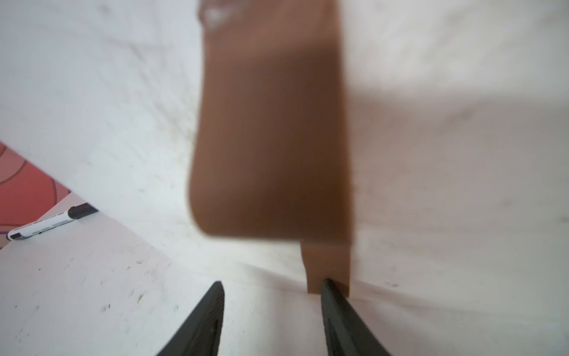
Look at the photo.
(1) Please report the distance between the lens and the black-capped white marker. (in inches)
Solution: about 10.7 inches
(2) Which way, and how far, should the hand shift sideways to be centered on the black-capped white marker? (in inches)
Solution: left 10.4 inches
